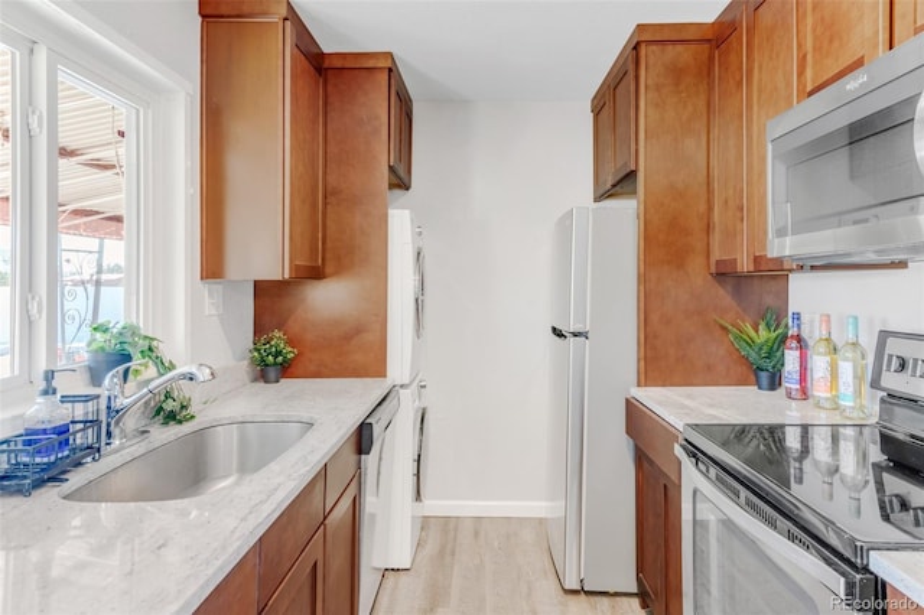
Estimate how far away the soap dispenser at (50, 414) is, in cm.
119.5
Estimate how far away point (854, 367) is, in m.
1.730
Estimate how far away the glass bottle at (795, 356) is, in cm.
195.7
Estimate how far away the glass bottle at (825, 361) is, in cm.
183.5
